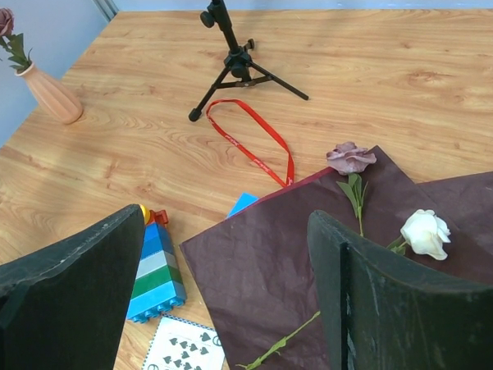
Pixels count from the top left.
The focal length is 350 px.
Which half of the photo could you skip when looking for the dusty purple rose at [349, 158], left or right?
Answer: left
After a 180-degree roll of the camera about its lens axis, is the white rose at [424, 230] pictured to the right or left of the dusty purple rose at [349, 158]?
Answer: left
